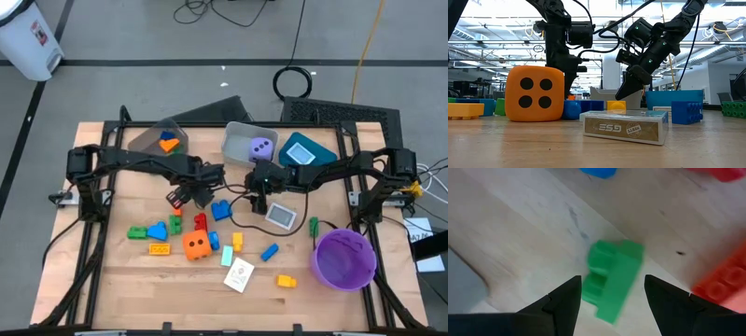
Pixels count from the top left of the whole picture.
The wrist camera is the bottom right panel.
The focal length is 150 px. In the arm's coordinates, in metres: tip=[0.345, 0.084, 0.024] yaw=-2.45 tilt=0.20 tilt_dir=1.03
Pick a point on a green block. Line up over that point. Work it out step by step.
Green block: at (616, 280)
Going straight down, the gripper lands at: (613, 275)
Offset right in the image ≈ 0.002 m
Offset up in the image ≈ -0.003 m
Image right, in the arm's axes = (cos(yaw), sin(yaw)) = (cos(-2.45), sin(-2.45)) = (-0.770, -0.638)
Image up, in the arm's axes = (-sin(yaw), cos(yaw)) = (0.638, -0.770)
Move = offset right × image right + offset up × image up = 0.002 × (-0.770, -0.638) + (-0.003) × (0.638, -0.770) = (-0.003, 0.001) m
Goal = tip + move = (0.345, 0.084) + (-0.003, 0.001) = (0.342, 0.085) m
Length of the move = √((-0.003)² + 0.001²) = 0.003 m
Already lined up (within 0.02 m)? 0.003 < 0.02, so yes
